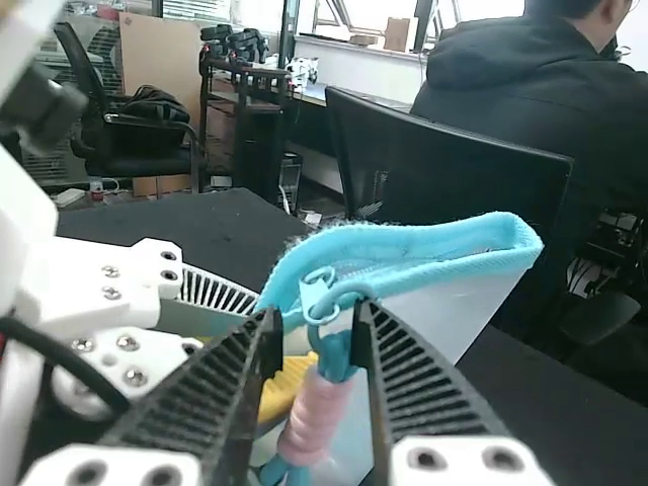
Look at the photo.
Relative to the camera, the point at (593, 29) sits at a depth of 26.3 in.
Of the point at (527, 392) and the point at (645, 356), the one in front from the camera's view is the point at (527, 392).
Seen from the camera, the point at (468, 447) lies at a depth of 3.0 in.
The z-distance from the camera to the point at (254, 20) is 94.8 in.
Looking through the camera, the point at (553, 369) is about 16.6 in away.
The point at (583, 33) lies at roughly 26.5 in from the camera.
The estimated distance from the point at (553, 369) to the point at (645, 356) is 26.3 in.
